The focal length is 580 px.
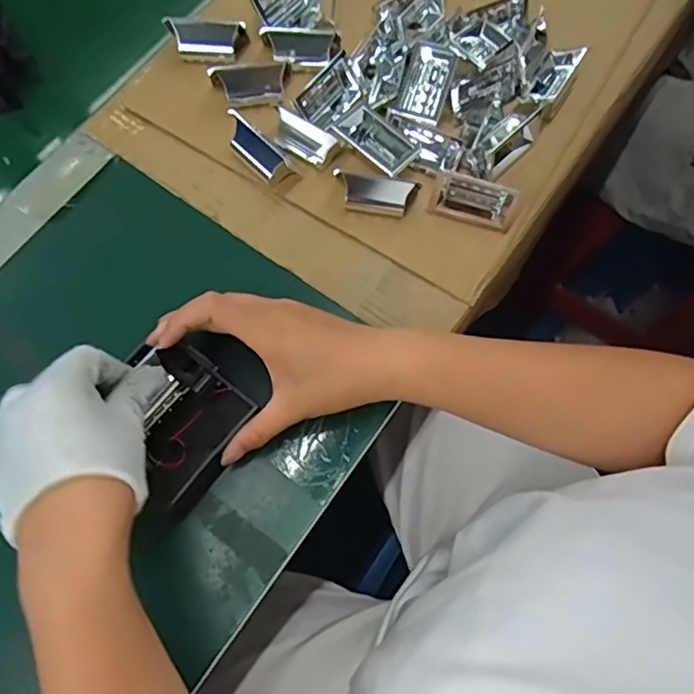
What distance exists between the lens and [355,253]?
1.462ft

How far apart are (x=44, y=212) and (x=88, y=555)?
0.951 ft

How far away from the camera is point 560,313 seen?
1149 millimetres

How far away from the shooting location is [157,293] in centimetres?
43.5

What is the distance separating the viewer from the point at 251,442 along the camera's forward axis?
371 millimetres

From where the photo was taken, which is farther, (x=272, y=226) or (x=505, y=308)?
(x=505, y=308)

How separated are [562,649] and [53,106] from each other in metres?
1.048

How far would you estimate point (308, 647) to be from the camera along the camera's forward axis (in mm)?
501

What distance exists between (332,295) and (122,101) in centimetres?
23.9

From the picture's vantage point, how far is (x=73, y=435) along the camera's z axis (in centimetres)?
30.0

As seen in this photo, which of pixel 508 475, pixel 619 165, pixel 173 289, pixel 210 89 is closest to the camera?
pixel 173 289

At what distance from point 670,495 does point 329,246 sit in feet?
0.915

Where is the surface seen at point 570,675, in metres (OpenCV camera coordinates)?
(0.088, 0.129, 0.229)

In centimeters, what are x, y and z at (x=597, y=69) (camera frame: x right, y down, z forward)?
(21.5, -23.8, 50.1)

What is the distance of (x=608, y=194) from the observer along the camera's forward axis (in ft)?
2.665

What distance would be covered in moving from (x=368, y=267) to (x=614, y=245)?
89.5 cm

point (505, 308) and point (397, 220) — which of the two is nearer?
point (397, 220)

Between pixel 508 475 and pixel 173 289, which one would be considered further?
pixel 508 475

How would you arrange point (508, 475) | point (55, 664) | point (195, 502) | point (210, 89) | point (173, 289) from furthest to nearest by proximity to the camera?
point (508, 475) → point (210, 89) → point (173, 289) → point (195, 502) → point (55, 664)

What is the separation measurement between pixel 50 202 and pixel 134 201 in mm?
66

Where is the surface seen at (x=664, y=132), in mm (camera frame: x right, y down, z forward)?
(407, -274, 747)

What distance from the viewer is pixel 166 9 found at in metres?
0.916

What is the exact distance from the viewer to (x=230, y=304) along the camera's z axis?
13.86 inches
